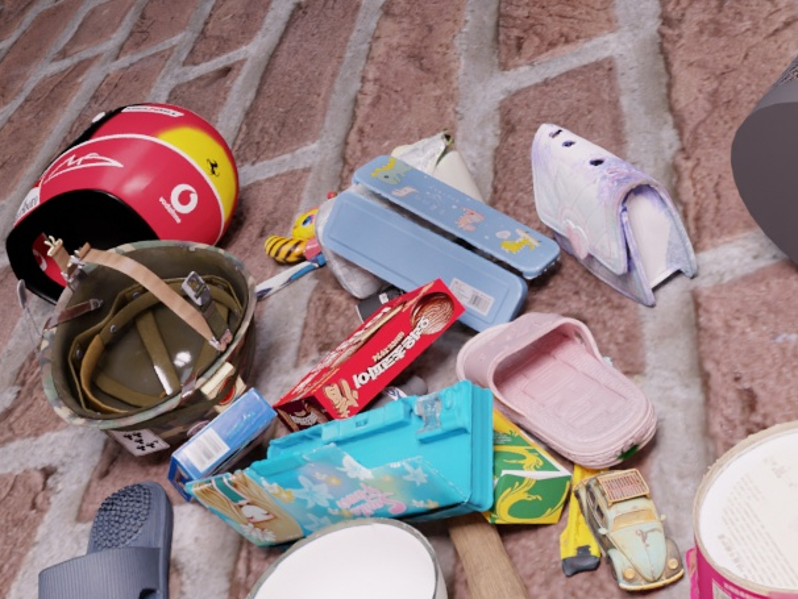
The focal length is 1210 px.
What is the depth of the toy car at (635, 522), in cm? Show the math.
Endpoints: (602, 472), (656, 588)
Real span ~ 8.7 cm
Span in pixels = sqrt((656 - 602)**2 + (588 - 472)**2) = 128 px
Depth = focal length * real span / span in pixels = 1210 * 8.7 / 128 = 82.2 cm
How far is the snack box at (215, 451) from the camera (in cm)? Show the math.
Endpoints: (171, 483), (270, 404)
Real span ~ 10.9 cm
Span in pixels = sqrt((270 - 171)**2 + (483 - 404)**2) = 127 px
Depth = focal length * real span / span in pixels = 1210 * 10.9 / 127 = 103.9 cm
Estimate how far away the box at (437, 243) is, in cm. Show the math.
Endpoints: (333, 198), (526, 294)
Real span ~ 19.8 cm
Span in pixels = sqrt((526 - 333)**2 + (294 - 198)**2) = 216 px
Depth = focal length * real span / span in pixels = 1210 * 19.8 / 216 = 110.9 cm
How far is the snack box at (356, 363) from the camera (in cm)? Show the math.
Endpoints: (289, 430), (446, 284)
Real span ~ 18.8 cm
Span in pixels = sqrt((446 - 289)**2 + (430 - 284)**2) = 214 px
Depth = focal length * real span / span in pixels = 1210 * 18.8 / 214 = 106.3 cm
